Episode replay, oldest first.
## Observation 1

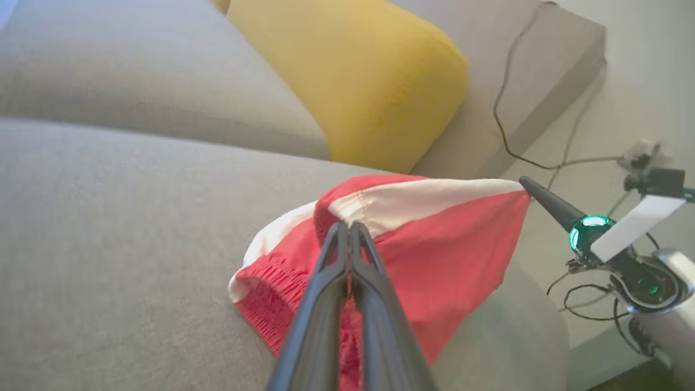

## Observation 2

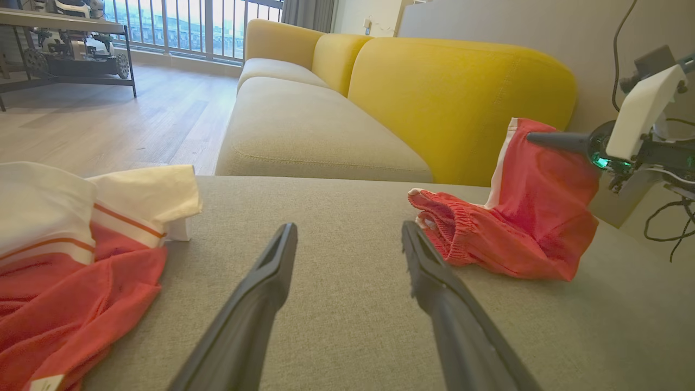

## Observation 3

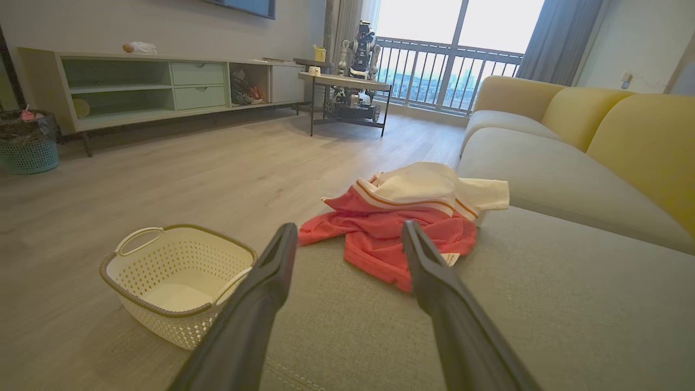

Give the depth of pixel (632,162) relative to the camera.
Roughly 99.5 centimetres

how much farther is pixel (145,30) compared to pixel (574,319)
Roughly 142.1 centimetres

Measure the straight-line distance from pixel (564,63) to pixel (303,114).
Roughly 301.7 centimetres

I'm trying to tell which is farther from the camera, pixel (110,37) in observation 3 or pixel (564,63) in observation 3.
Pixel (564,63) in observation 3

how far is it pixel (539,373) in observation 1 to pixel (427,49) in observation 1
Roughly 63.9 centimetres

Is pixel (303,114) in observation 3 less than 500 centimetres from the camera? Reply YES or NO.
YES

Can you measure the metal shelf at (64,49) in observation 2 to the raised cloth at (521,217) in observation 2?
Roughly 317.9 centimetres

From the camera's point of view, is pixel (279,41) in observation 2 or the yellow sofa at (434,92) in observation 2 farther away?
Pixel (279,41) in observation 2

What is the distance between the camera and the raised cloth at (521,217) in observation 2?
Roughly 31.1 centimetres

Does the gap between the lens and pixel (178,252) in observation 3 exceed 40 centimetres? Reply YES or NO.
YES

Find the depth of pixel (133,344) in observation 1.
Roughly 13.3 centimetres

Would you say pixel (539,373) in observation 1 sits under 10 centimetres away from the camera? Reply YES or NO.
NO

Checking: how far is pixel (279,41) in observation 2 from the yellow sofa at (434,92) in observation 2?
Roughly 222.7 centimetres

